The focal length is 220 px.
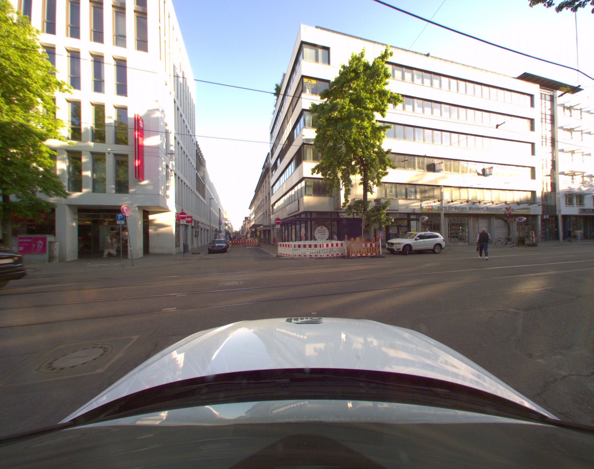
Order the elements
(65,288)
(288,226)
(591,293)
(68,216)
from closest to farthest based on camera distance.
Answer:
1. (591,293)
2. (65,288)
3. (68,216)
4. (288,226)

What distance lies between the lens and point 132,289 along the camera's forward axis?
6783 millimetres

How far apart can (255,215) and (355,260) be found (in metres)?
62.8

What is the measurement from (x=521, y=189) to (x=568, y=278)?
96.9 feet

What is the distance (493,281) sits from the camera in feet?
22.6

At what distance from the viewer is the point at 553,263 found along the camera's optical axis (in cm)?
1011

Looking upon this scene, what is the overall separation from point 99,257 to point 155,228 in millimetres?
4333

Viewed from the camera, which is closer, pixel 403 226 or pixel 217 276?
pixel 217 276

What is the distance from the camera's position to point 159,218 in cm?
1949

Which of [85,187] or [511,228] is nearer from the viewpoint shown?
[85,187]

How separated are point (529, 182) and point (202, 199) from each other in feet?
152

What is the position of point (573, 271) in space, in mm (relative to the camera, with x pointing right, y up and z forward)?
(10157, -1396, 8289)

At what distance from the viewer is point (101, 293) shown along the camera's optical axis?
6.35 meters

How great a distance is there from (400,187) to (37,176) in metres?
27.8

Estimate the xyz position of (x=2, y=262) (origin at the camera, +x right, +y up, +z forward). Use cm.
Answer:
(-841, -80, 626)

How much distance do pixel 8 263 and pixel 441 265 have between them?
50.3 feet

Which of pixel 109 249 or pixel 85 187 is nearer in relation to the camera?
pixel 85 187

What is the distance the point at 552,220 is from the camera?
1249 inches

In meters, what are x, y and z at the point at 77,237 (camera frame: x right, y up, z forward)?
(-16.02, -0.27, 15.93)

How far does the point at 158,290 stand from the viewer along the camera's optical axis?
661cm

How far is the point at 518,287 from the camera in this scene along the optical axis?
20.1ft

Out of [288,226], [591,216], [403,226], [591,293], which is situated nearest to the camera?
[591,293]

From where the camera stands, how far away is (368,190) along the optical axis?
17499 mm
